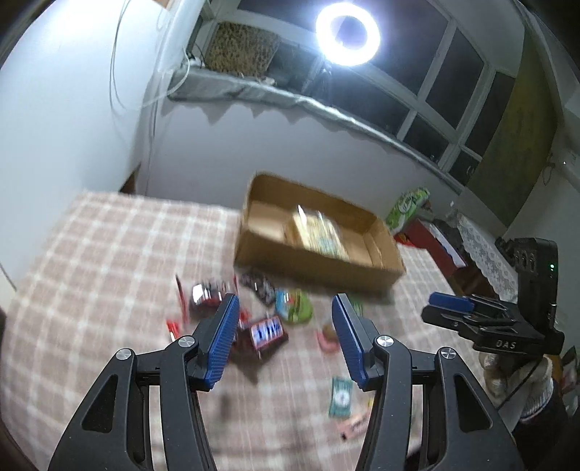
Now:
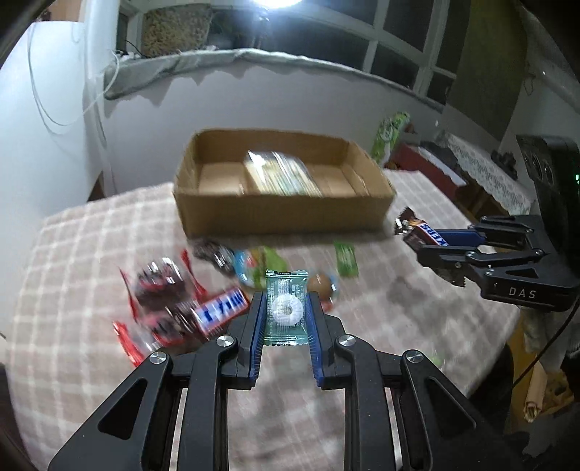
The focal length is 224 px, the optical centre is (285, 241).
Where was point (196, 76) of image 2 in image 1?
[254, 109]
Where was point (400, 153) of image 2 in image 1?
[412, 226]
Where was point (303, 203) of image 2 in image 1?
[334, 263]
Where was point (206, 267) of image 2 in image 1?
[248, 294]
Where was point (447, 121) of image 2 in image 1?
[462, 203]
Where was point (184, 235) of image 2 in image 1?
[232, 262]
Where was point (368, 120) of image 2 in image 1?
[391, 190]
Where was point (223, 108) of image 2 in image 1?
[269, 146]
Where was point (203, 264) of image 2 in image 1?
[246, 291]
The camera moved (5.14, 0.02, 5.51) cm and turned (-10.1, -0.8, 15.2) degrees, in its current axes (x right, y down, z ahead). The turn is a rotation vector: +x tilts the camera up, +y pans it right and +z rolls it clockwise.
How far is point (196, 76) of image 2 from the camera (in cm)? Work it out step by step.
In image 1: (254, 109)
Lens distortion: too large to triangulate
Estimated depth ≈ 47.3 cm
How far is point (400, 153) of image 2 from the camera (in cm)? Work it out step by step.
In image 1: (412, 226)
Lens distortion: too large to triangulate
Estimated depth ≈ 83.2 cm
